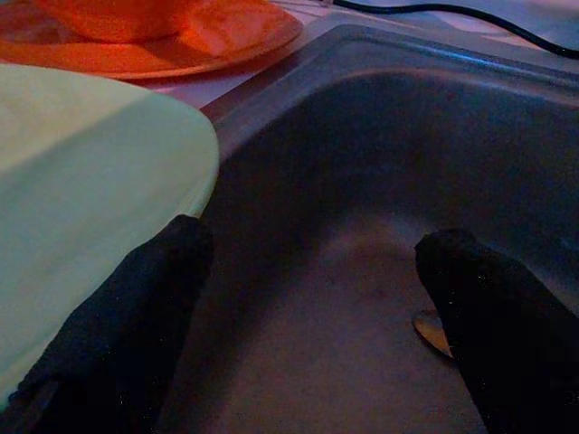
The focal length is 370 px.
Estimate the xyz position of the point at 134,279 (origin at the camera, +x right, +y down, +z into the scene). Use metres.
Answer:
(-0.029, 0.013, 0.068)

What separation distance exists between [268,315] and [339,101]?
17.2 cm

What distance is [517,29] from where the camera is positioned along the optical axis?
30.8cm

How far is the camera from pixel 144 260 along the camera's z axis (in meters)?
0.07

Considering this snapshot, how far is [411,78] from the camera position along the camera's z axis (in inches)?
10.79

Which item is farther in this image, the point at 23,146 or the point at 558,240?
the point at 558,240

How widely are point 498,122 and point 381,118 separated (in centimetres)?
8.7

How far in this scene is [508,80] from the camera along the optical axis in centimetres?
26.5

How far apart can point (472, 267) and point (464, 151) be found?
24.1 centimetres

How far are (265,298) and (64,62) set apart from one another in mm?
211

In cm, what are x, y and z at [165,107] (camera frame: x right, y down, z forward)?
(-5.4, -4.6, 15.8)

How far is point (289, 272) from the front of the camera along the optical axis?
303 millimetres

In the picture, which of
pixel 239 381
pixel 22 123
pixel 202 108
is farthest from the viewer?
pixel 239 381

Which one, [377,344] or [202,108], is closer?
[202,108]

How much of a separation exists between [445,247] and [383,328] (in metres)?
0.23

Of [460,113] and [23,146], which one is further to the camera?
[460,113]

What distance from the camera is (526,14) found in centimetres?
30.8

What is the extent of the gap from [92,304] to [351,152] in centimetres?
24.5

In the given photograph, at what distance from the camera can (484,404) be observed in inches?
2.97

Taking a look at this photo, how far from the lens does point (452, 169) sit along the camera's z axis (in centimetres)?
29.9

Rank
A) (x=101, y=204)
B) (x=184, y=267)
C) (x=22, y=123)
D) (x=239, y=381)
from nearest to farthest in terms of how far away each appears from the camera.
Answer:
1. (x=184, y=267)
2. (x=101, y=204)
3. (x=22, y=123)
4. (x=239, y=381)

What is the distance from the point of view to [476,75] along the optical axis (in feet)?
0.89

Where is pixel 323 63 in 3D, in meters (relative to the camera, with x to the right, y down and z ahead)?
(0.026, -0.109, 0.265)
